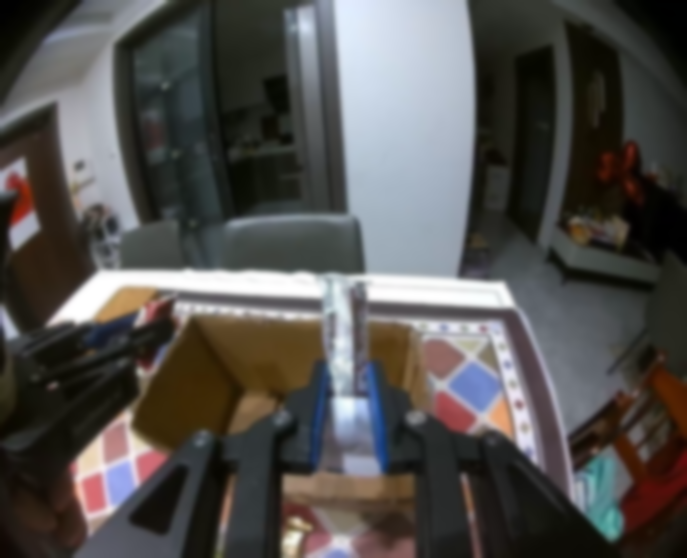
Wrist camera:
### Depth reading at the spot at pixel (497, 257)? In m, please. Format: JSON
{"estimate_m": 1.98}

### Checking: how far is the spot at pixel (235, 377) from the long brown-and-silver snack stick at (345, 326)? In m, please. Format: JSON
{"estimate_m": 0.26}

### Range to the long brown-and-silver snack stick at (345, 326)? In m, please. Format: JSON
{"estimate_m": 0.13}

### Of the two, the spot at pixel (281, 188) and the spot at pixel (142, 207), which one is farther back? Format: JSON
{"estimate": "spot at pixel (281, 188)"}

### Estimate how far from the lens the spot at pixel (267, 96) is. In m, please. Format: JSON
{"estimate_m": 2.59}

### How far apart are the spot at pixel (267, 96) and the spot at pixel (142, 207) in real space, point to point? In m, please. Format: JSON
{"estimate_m": 2.29}

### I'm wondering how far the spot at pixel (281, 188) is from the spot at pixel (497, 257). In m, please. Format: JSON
{"estimate_m": 2.65}

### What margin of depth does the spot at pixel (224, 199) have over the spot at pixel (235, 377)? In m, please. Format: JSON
{"estimate_m": 1.08}

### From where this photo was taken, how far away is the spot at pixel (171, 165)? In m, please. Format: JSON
{"estimate_m": 1.30}

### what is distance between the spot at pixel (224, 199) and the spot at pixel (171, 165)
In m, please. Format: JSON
{"estimate_m": 0.51}

